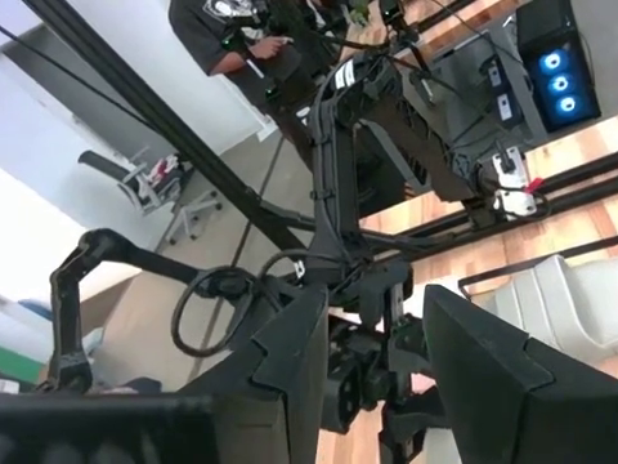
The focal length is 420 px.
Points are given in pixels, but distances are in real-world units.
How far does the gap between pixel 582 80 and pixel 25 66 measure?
4375 millimetres

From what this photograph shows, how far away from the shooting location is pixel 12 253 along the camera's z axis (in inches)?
138.92

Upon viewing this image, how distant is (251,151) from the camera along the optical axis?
4.707 meters

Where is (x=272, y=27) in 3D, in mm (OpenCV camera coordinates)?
(-159, -898, 1859)

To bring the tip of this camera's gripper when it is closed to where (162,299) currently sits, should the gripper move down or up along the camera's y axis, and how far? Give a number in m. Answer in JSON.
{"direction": "down", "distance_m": 0.530}

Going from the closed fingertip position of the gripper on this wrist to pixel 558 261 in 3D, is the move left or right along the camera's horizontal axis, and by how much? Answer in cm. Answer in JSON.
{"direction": "right", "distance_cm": 22.1}

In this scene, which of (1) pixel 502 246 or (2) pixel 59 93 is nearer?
(1) pixel 502 246

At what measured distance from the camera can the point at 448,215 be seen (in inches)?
31.80

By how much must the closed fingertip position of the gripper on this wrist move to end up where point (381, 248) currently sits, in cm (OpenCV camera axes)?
(13.2, 1.5, 75.5)

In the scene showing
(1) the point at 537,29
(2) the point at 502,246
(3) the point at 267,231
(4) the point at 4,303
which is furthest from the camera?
(4) the point at 4,303

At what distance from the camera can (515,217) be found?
0.685m

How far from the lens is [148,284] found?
3.913m

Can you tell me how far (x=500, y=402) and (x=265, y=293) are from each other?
1.123ft

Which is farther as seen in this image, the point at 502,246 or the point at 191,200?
the point at 191,200

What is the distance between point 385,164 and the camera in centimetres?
228.0

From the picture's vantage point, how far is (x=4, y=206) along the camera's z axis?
3539mm

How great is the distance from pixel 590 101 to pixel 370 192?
3.663 ft

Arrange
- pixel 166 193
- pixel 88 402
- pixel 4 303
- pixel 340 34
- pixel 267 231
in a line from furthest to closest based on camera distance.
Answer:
pixel 166 193
pixel 4 303
pixel 340 34
pixel 267 231
pixel 88 402

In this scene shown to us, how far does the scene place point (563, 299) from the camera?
358mm

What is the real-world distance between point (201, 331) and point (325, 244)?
8.383 ft

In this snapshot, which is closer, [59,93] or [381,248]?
[381,248]

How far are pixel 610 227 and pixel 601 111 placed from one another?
1.686 m

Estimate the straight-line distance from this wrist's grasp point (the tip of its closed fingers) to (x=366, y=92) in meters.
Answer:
0.412

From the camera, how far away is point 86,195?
394.4cm

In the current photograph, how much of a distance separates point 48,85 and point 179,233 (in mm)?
1771

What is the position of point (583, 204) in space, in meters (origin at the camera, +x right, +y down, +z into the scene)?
(0.449, -0.045, 0.647)

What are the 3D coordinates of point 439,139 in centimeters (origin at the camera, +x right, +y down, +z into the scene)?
(19.2, -13.5, 60.3)
